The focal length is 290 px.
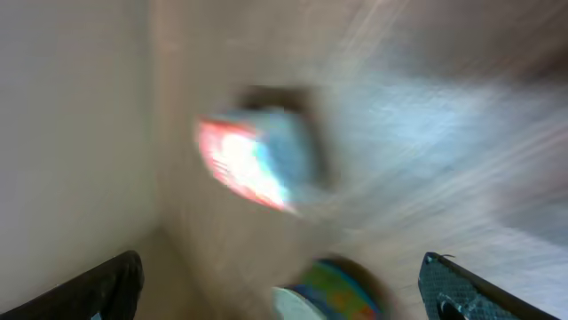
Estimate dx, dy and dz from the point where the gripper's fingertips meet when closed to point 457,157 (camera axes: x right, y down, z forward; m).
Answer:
(0.064, -0.035, 0.009)

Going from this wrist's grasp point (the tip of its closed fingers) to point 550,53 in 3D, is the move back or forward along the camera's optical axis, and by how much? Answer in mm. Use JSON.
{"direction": "back", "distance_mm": 20}

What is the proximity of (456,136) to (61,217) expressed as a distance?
536mm

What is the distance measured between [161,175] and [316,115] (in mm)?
423

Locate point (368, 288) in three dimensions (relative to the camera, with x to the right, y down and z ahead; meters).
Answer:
(0.054, 0.080, 0.178)

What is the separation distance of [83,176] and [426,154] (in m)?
0.43

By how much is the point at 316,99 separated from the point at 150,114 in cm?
29.2

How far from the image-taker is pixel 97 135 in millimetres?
342

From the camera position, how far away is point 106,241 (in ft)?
2.05

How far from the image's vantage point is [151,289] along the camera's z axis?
2.195 feet

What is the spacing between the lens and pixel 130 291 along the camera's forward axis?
0.288ft

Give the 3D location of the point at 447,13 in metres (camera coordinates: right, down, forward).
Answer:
(0.051, -0.045, 0.088)

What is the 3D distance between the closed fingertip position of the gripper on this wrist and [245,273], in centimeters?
29.4

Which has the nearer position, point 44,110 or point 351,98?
point 351,98

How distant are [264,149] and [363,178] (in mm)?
55

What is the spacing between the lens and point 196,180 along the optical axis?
1.171 ft

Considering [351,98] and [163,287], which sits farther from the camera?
[163,287]

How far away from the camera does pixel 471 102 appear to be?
0.305 ft

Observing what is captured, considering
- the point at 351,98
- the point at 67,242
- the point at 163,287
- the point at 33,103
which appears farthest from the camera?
the point at 163,287

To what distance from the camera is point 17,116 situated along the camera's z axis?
260mm

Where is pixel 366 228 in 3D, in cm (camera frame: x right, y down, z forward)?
(4.7, 3.7, 15.6)

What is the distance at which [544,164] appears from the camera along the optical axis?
85 millimetres

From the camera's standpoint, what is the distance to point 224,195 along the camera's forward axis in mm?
303

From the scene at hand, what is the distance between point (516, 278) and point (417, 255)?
39 mm

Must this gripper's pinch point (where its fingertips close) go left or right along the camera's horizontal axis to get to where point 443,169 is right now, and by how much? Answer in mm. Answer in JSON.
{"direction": "right", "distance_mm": 62}

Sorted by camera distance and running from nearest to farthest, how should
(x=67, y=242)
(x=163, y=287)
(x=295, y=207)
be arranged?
1. (x=295, y=207)
2. (x=67, y=242)
3. (x=163, y=287)

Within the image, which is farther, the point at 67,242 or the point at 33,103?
the point at 67,242
